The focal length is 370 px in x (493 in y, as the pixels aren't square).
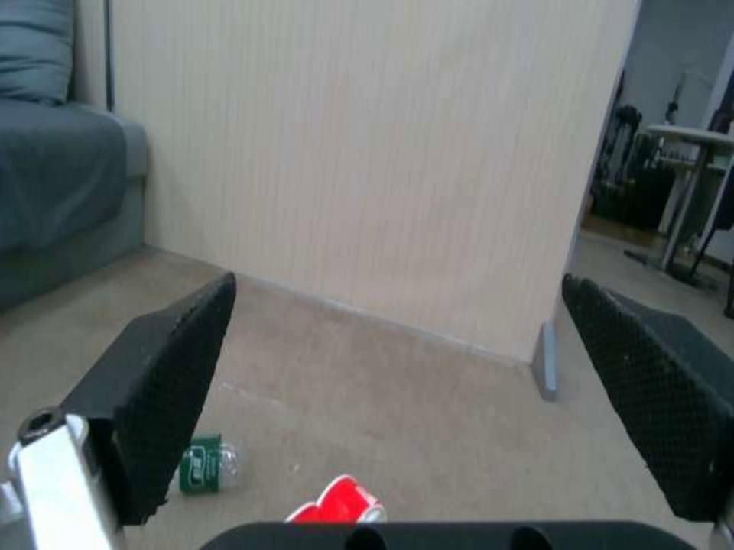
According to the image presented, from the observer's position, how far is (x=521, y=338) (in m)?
1.113

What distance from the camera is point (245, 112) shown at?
3.468 ft

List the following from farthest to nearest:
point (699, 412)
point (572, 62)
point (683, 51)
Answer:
1. point (683, 51)
2. point (572, 62)
3. point (699, 412)

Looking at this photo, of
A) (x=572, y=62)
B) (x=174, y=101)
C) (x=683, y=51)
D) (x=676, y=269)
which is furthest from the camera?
(x=683, y=51)

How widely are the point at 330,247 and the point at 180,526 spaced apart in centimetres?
71.2

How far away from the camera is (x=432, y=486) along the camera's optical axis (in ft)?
2.161

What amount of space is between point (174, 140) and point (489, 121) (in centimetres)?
90.4

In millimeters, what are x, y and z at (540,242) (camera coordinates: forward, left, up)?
(1029, -475, 73)

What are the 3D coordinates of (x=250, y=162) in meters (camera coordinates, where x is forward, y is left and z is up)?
(1.095, 0.346, 0.254)

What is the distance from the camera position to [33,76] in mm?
922

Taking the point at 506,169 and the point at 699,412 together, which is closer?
the point at 699,412

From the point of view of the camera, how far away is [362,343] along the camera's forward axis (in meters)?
1.015

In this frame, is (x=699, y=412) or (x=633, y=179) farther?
(x=633, y=179)

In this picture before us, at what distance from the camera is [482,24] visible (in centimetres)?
90.7

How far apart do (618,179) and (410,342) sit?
5083 millimetres

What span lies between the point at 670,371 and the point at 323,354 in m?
0.870

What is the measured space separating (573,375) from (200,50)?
50.99 inches

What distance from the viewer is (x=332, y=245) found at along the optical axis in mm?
1126

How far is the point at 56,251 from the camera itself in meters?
0.885

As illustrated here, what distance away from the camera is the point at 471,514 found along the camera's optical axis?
63.0 cm

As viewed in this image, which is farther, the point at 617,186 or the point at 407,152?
the point at 617,186

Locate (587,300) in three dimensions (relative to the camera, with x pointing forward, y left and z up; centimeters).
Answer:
(10.9, -6.4, -0.5)

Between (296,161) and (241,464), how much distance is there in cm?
66.5
